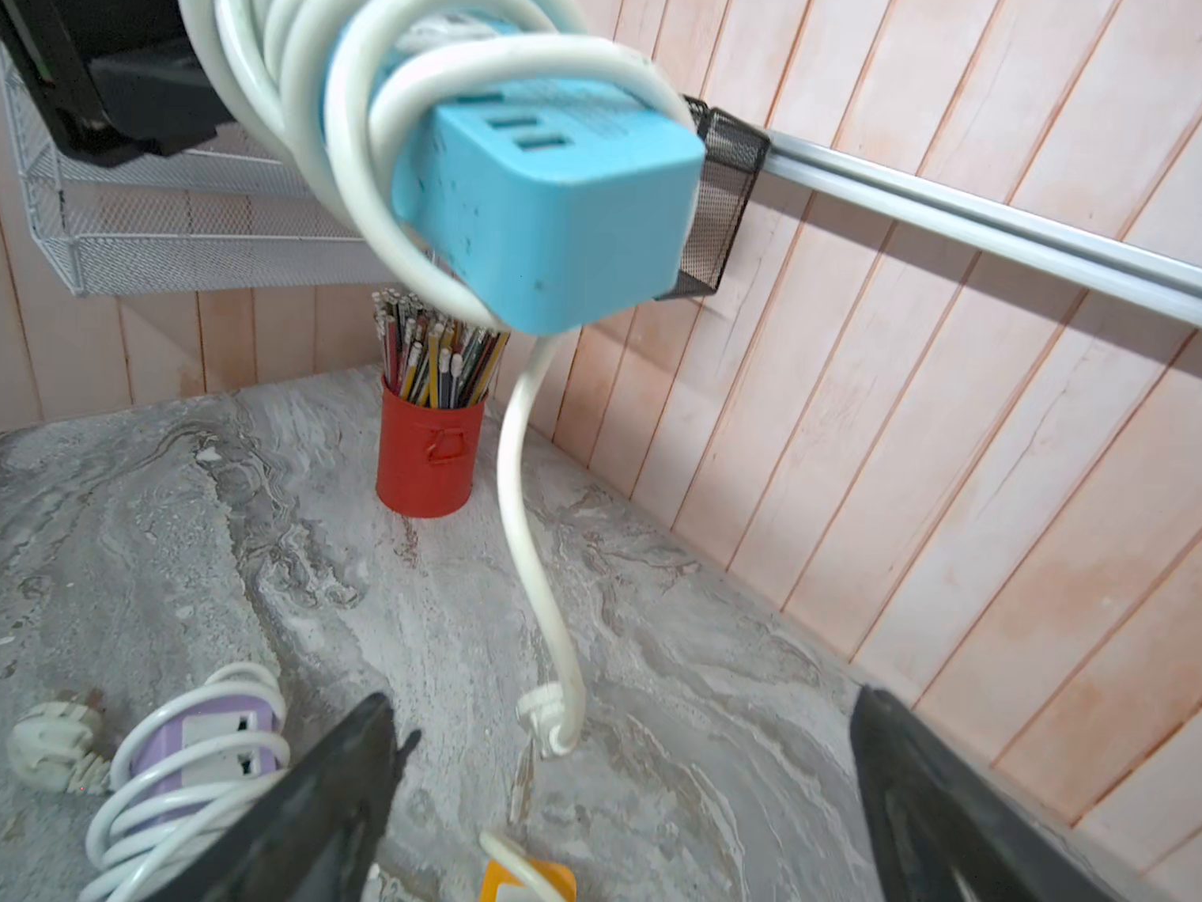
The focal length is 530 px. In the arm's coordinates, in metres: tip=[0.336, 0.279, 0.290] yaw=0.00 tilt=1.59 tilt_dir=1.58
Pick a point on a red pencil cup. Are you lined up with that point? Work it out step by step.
Red pencil cup: pixel (428, 441)
Where the gripper would land, going straight down: below the image
Gap right in the image ≈ -0.146 m
Gap up in the image ≈ 0.359 m
Image right, in the arm's axes = (cos(yaw), sin(yaw)) = (cos(0.00), sin(0.00)) = (1.000, 0.000)
Image up, in the arm's axes = (-sin(yaw), cos(yaw)) = (0.000, 1.000)
Move = gap right * image right + gap up * image up = -0.146 * (1.000, 0.000) + 0.359 * (0.000, 1.000) = (-0.146, 0.359) m
Goal = tip + move = (0.336, 0.279) + (-0.146, 0.359) = (0.190, 0.638) m
Distance to move = sqrt((-0.146)^2 + 0.359^2) = 0.388 m
Lined up (within 0.02 m)? 0.388 >= 0.02, so no
